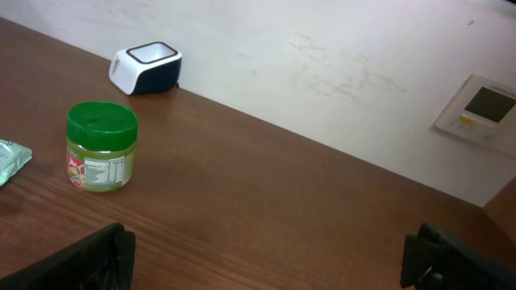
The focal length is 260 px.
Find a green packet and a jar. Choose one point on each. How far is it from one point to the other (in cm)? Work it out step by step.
Green packet: at (14, 154), depth: about 26.7 cm
Jar: at (102, 122), depth: about 26.7 cm
Gap across the image: about 9.7 cm
Depth gap = 26.7 - 26.7 = 0.0 cm
Straight-line distance = sqrt(gap across the image^2 + depth gap^2) = sqrt(9.7^2 + 0.0^2) = 9.7 cm
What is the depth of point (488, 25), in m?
0.493
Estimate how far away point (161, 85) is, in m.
0.552
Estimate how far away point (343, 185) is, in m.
0.507
